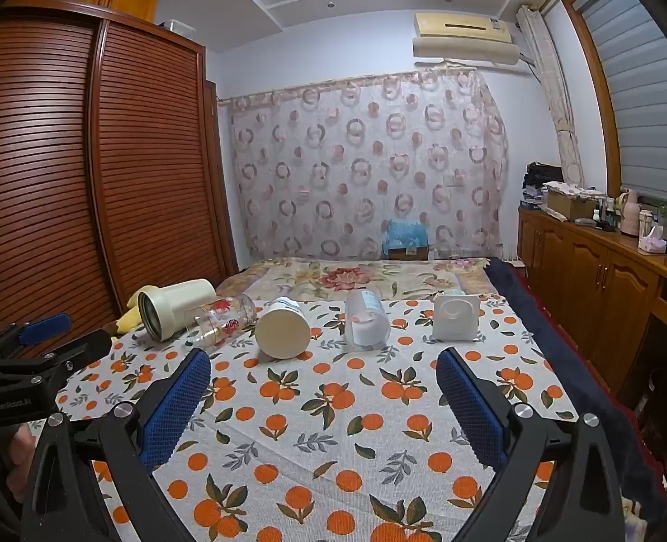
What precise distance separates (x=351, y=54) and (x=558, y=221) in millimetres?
2002

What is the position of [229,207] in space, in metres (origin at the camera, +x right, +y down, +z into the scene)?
(-0.939, -0.576, 2.349)

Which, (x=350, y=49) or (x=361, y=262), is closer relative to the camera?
(x=361, y=262)

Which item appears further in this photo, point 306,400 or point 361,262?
point 361,262

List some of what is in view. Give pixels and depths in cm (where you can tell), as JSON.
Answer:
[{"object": "wooden cabinet", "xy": [596, 281]}, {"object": "translucent plastic cup", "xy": [367, 324], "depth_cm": 35.0}, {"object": "cream steel-lined tumbler", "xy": [175, 306], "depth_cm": 40.6}, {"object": "white square-based cup", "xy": [455, 317], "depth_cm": 34.3}]

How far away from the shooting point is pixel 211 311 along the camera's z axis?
378 mm

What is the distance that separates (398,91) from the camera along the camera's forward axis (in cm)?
183.1

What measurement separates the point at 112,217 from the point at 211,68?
218.6cm

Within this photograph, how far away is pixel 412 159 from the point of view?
2.006 meters

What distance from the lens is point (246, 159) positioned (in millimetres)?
2258

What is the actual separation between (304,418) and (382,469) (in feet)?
0.319

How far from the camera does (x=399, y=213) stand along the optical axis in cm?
216.7

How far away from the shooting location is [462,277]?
1253 mm

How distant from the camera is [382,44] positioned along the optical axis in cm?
171.5

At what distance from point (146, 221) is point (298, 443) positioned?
111.2cm

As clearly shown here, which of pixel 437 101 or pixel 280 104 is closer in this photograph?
pixel 437 101

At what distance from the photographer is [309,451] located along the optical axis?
20.9 cm

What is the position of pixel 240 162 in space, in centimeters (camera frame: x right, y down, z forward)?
(-82.6, -98.1, 227.5)
